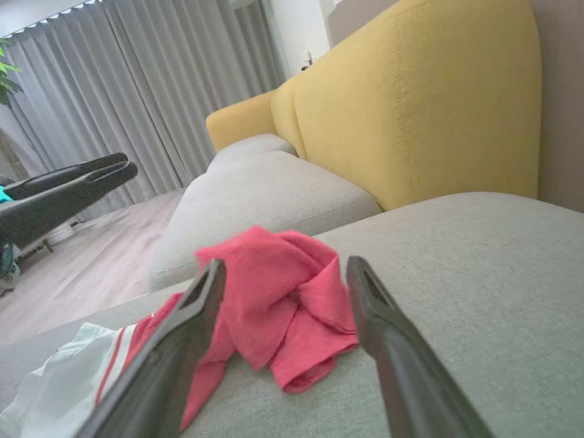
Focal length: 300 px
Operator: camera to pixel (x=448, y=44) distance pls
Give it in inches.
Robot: 21.0
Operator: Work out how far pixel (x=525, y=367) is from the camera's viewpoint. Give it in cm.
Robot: 18.9
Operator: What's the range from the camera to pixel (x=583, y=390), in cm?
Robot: 16.7
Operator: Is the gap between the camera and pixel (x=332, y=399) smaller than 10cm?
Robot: no
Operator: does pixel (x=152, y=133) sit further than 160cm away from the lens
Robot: yes
